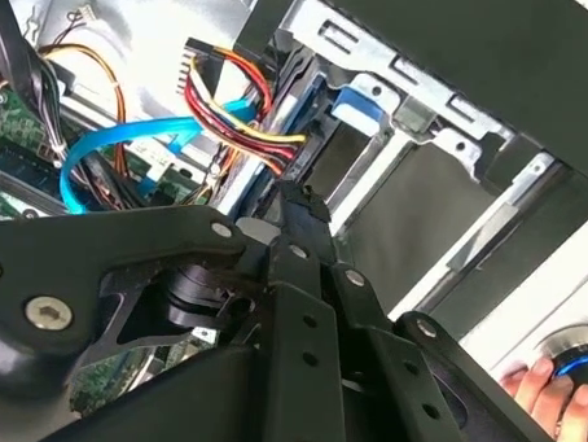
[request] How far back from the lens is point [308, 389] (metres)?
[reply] 0.075 m
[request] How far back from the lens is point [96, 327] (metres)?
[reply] 0.071 m
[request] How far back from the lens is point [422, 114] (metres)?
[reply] 0.188 m
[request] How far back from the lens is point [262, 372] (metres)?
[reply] 0.078 m
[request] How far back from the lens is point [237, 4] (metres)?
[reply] 0.307 m
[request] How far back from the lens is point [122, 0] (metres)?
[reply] 0.305 m
